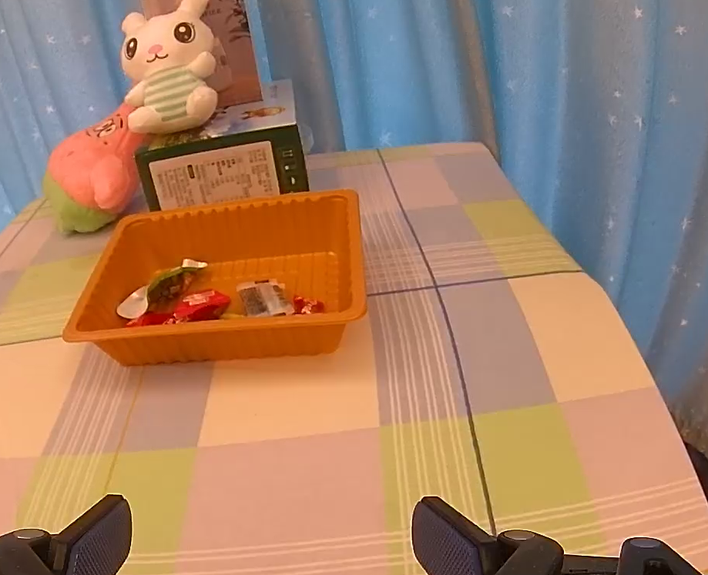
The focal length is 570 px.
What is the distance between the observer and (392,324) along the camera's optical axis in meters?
0.543

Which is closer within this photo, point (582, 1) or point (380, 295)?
point (380, 295)

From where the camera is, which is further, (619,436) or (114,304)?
(114,304)

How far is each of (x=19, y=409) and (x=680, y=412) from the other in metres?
1.368

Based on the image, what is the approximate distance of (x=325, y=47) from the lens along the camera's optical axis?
86.9cm

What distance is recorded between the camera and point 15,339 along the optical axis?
578mm

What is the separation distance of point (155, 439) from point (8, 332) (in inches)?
11.48

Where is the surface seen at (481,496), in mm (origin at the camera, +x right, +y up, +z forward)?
(92, -143, 379)

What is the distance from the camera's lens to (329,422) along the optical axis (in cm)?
44.9

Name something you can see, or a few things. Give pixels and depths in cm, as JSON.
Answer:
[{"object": "snack packets", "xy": [224, 303], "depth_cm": 52.6}]

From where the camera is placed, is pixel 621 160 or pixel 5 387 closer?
pixel 5 387

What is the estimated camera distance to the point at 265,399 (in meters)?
0.477

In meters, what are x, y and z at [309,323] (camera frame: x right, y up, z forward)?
(-0.036, -0.029, 0.461)

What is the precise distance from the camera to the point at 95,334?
0.470 m

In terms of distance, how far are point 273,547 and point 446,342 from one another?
0.244m

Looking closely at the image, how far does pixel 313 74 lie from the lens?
2.883ft

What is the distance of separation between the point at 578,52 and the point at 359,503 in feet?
2.636

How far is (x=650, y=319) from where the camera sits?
3.660 feet
